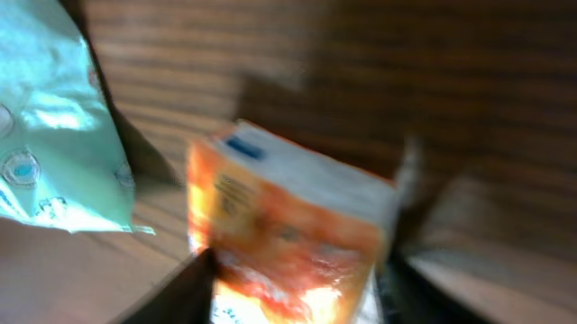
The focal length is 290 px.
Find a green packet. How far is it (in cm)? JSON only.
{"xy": [67, 183], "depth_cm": 10.2}
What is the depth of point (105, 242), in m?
0.16
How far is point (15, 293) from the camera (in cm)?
28.0
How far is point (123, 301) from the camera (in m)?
0.19
